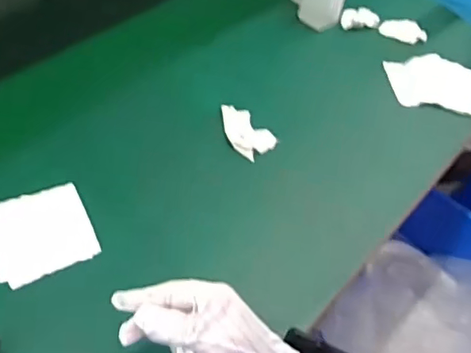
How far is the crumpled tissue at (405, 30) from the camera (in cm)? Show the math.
Endpoints: (378, 26), (427, 38)
Actual span ≈ 8.3 cm
Span in the image = √((427 - 378)² + (38 - 26)²) = 50 px
Focal length ≈ 530 px
Depth = focal length · actual span / span in the image = 530 · 8.3 / 50 = 88.0 cm
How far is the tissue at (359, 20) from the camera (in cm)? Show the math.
Endpoints: (339, 22), (380, 19)
Actual span ≈ 6.8 cm
Span in the image = √((380 - 339)² + (22 - 19)²) = 41 px
Depth = focal length · actual span / span in the image = 530 · 6.8 / 41 = 87.9 cm
